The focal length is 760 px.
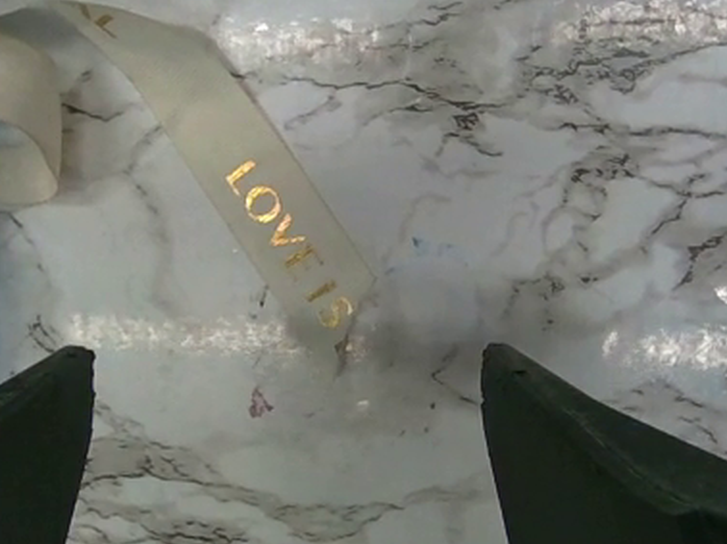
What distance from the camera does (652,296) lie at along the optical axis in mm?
188

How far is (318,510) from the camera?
0.22 meters

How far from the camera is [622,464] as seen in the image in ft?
0.29

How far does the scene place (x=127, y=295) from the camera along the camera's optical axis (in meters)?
0.21

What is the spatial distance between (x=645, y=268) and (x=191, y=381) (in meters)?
0.12

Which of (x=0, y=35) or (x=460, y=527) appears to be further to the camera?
(x=460, y=527)

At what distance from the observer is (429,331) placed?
200mm

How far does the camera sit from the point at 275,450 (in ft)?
0.70

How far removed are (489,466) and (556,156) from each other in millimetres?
83

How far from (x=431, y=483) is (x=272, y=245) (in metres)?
0.08

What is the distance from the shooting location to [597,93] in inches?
7.13

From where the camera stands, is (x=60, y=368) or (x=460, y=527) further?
(x=460, y=527)

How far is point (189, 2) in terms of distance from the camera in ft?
0.64

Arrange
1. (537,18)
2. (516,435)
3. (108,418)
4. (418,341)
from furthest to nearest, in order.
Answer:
(108,418)
(418,341)
(537,18)
(516,435)

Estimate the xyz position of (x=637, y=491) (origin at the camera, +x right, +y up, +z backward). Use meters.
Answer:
(0.028, -0.023, -0.080)

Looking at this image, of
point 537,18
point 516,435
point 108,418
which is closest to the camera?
point 516,435

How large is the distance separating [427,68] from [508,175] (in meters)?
0.03

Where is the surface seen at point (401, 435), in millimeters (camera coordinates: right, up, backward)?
(10, -44, -207)

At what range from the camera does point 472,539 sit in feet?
0.69

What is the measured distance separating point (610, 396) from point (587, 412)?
0.09 m

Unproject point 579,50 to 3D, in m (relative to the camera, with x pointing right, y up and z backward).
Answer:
(0.051, 0.052, -0.180)

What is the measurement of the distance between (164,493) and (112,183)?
93mm

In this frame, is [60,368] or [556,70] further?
[556,70]
